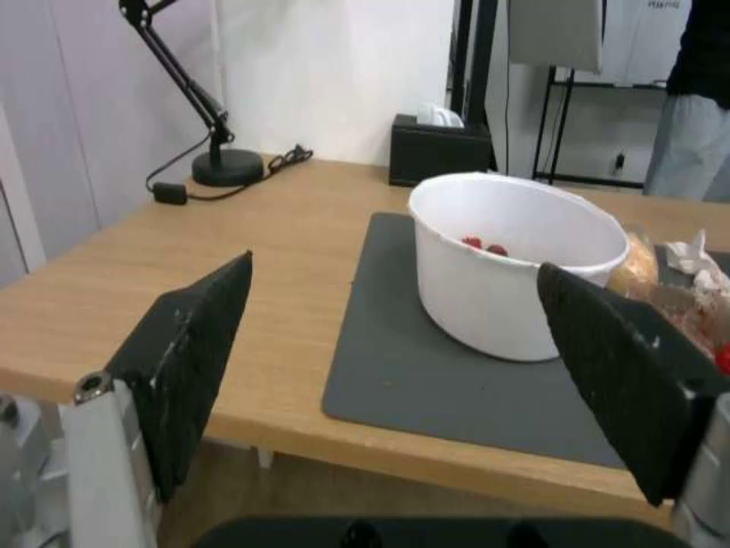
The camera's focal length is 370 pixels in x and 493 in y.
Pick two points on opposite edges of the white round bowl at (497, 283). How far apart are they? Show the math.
True size: about 22.0 cm
Edge pixels: (474, 347), (534, 182)
Size in the image = sqrt((534 - 474)^2 + (347 - 182)^2) = 176 px
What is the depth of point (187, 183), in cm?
75.4
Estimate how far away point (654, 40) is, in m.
2.377
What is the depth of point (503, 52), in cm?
261.7
